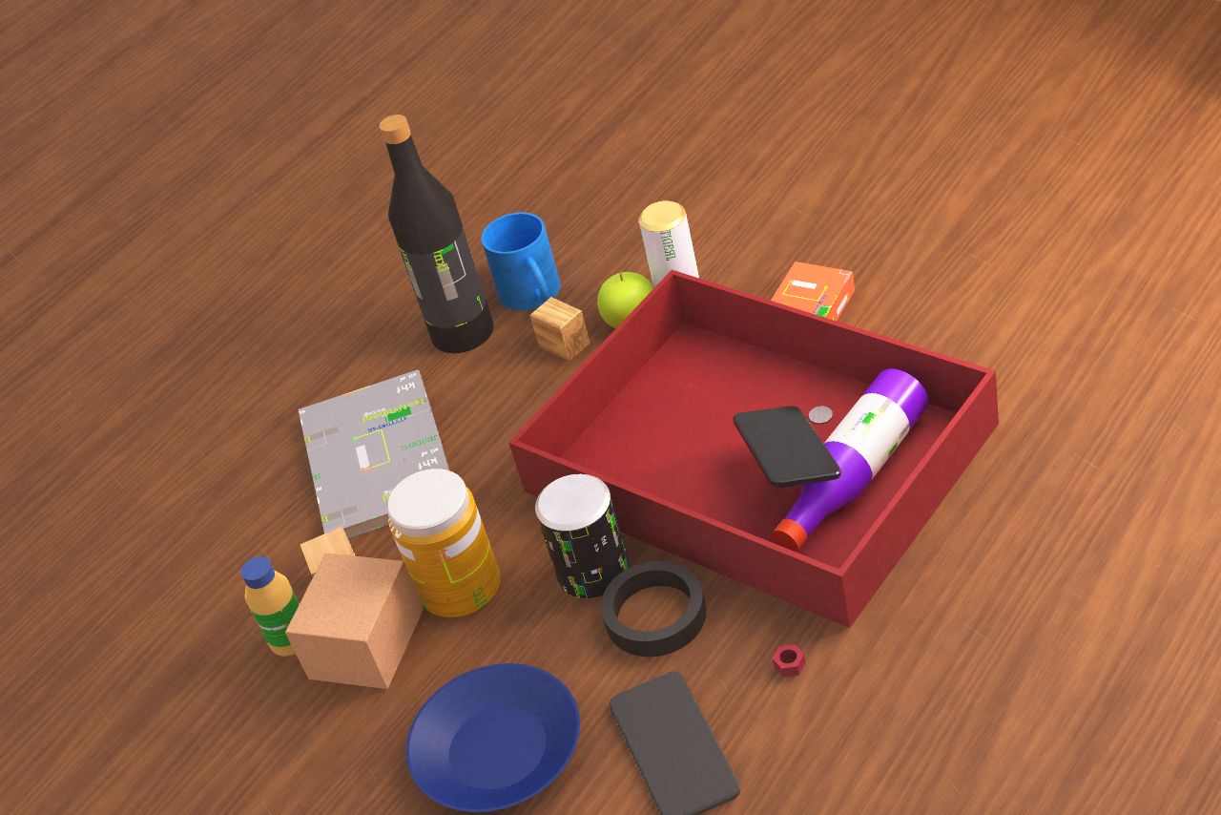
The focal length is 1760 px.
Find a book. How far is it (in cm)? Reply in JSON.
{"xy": [369, 449], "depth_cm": 194.4}
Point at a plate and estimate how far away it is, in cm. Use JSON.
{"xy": [492, 738], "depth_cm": 164.4}
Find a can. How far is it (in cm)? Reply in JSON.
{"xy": [582, 534], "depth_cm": 168.0}
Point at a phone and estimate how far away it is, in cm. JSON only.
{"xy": [786, 447], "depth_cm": 174.3}
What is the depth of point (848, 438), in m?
1.751
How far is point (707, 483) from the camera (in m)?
1.828
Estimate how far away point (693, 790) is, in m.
1.555
